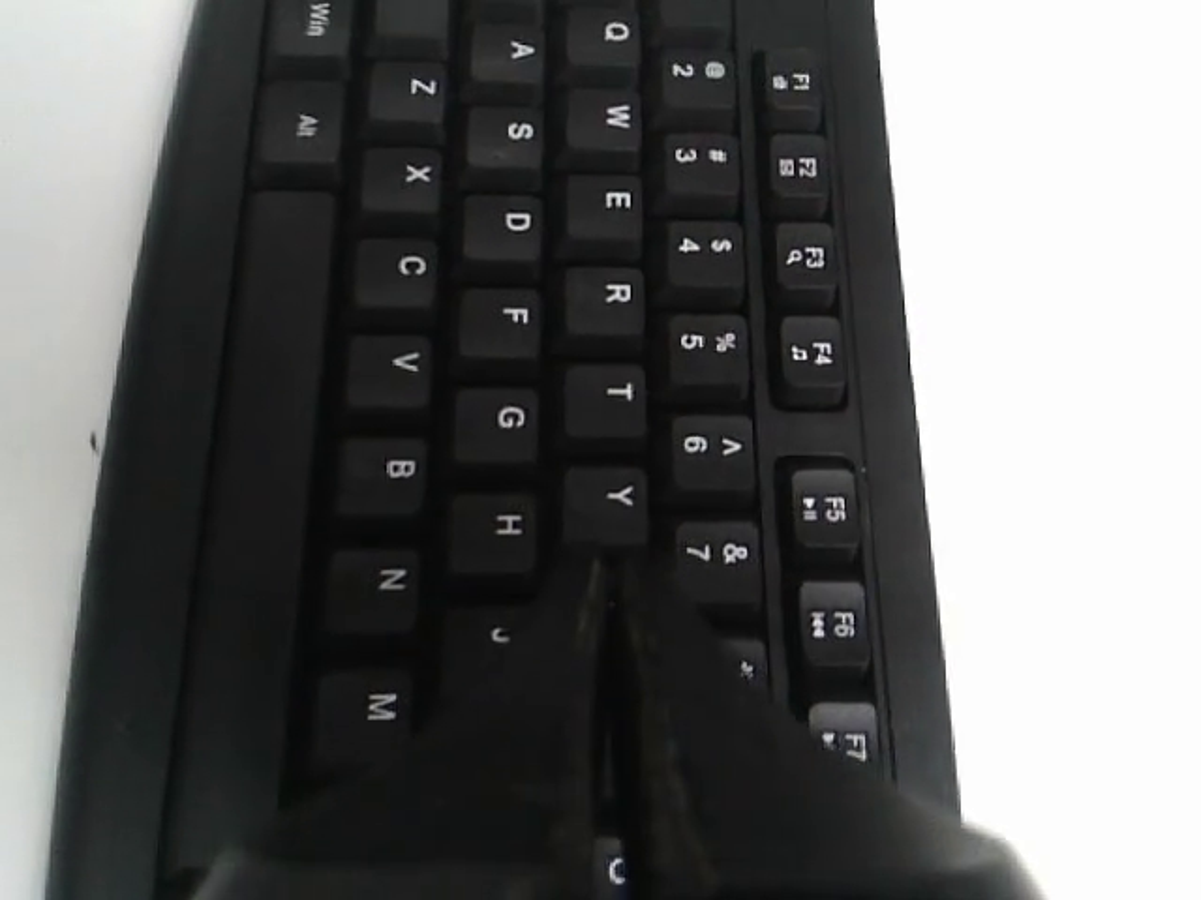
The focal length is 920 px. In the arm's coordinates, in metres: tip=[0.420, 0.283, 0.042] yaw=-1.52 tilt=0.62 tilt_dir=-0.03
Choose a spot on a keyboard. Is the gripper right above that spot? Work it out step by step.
Keyboard: pixel (515, 282)
Where the gripper would land: (592, 668)
Offset right in the picture ≈ -0.015 m
Offset up in the picture ≈ 0.070 m
Picture right, in the arm's axes = (cos(yaw), sin(yaw)) = (cos(-1.52), sin(-1.52)) = (0.051, -0.999)
Picture up, in the arm's axes = (-sin(yaw), cos(yaw)) = (0.999, 0.051)
Move = offset right * picture right + offset up * picture up = -0.015 * (0.051, -0.999) + 0.070 * (0.999, 0.051) = (0.069, 0.019) m
New position = tip + move = (0.420, 0.283) + (0.069, 0.019) = (0.489, 0.302) m
Length of the move = sqrt(0.069^2 + 0.019^2) = 0.072 m
Lined up (within 0.02 m)? 0.072 >= 0.02, so no
